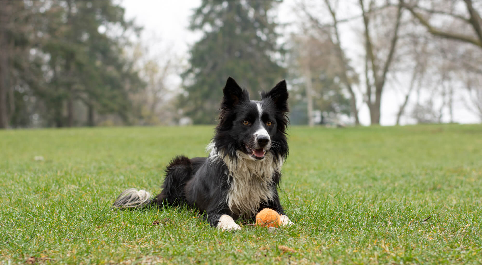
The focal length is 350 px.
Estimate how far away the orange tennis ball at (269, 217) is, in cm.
361.1
